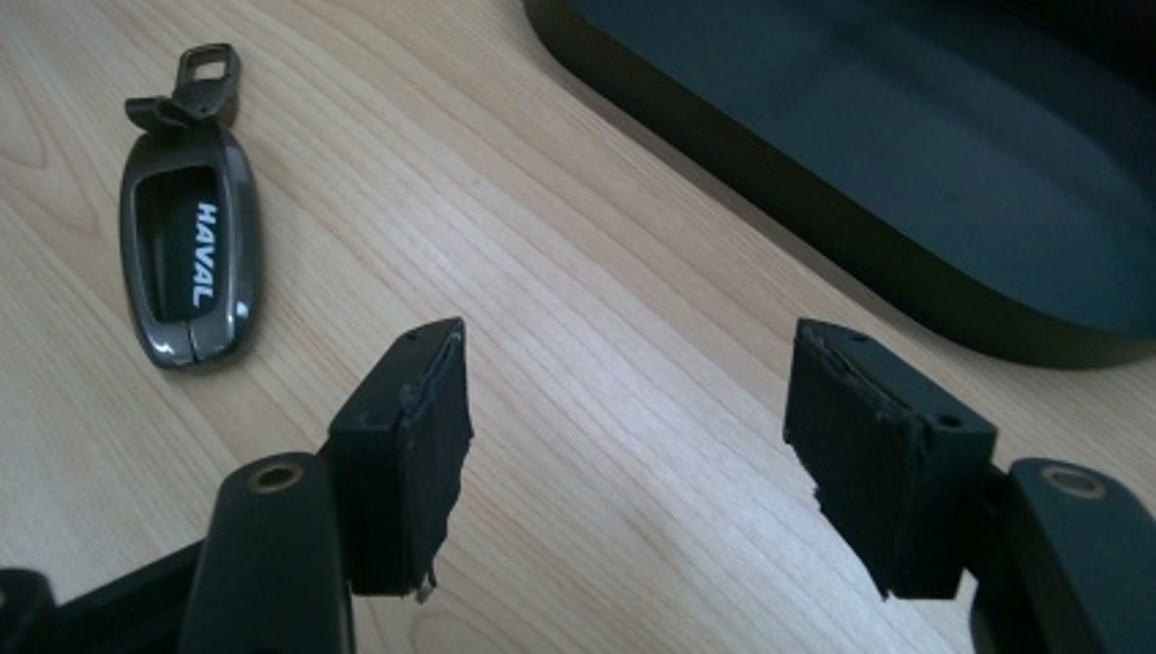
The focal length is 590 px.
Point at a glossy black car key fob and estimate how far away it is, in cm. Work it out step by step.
Location: (189, 249)
Edges: (121, 205), (254, 205)
Size in pixels = 254 - 121 = 133 px
Physical size ~ 4.0 cm
Depth = focal length * physical size / size in pixels = 590 * 4.0 / 133 = 17.7 cm
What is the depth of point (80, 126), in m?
0.22
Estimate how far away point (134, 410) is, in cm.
17.9
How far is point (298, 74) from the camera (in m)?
0.23
